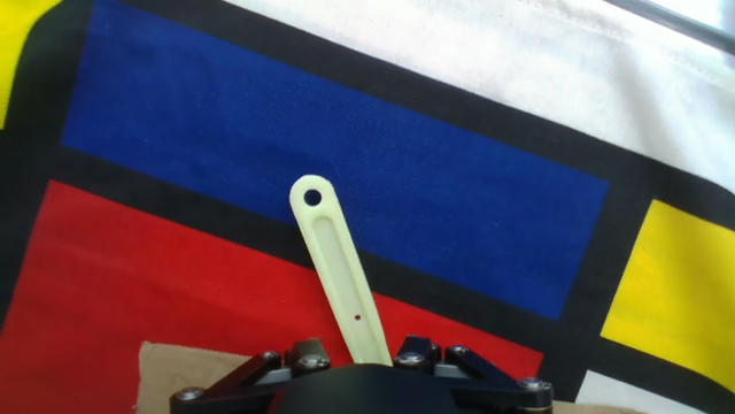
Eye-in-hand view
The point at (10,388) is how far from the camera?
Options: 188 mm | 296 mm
296 mm
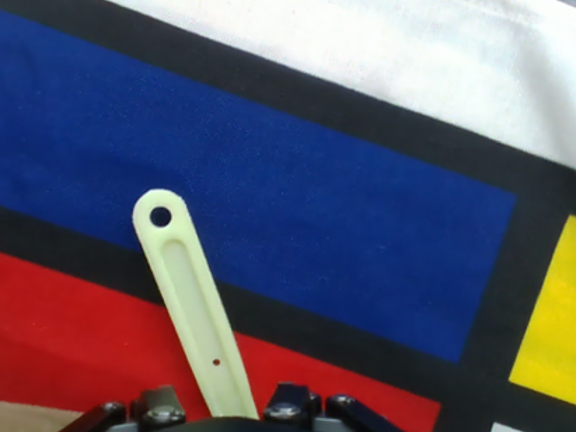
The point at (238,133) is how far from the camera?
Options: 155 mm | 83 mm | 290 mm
290 mm
